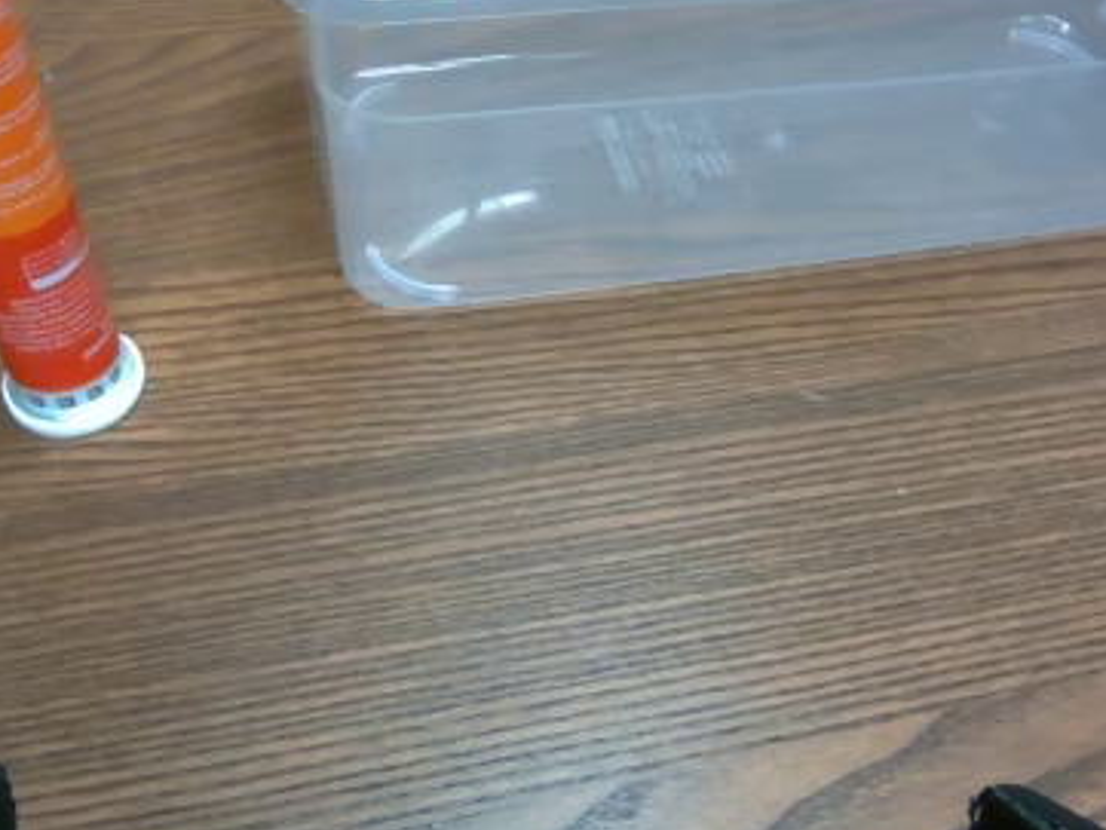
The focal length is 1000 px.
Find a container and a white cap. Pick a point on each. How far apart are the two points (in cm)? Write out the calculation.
Container: at (647, 96), depth ~ 22.4 cm
White cap: at (68, 415), depth ~ 23.9 cm
Gap across the image ~ 15.4 cm
Depth gap = 23.9 - 22.4 = 1.5 cm
Total distance = sqrt(gap across the image**2 + depth gap**2) = sqrt(15.4**2 + 1.5**2) = 15.5 cm
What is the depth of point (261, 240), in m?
0.288
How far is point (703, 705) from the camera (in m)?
0.212
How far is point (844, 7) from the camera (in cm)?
21.5
